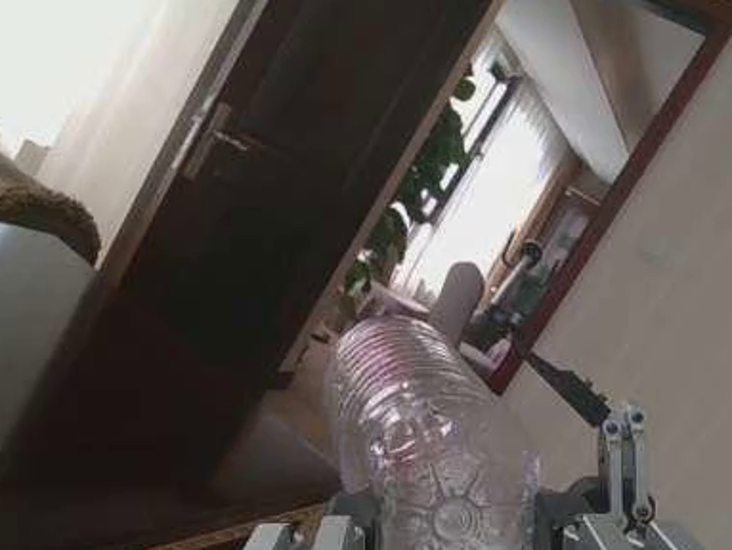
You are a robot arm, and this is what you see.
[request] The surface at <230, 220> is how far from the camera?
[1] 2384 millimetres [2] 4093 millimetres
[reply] [1] 2384 millimetres
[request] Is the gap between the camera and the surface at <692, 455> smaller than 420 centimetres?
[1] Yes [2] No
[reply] [1] Yes
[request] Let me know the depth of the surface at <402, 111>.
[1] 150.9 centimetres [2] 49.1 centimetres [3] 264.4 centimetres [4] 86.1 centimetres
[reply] [3] 264.4 centimetres
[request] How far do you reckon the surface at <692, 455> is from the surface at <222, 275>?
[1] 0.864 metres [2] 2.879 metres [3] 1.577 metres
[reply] [3] 1.577 metres
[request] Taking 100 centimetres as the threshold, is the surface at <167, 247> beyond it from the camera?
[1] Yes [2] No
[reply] [1] Yes
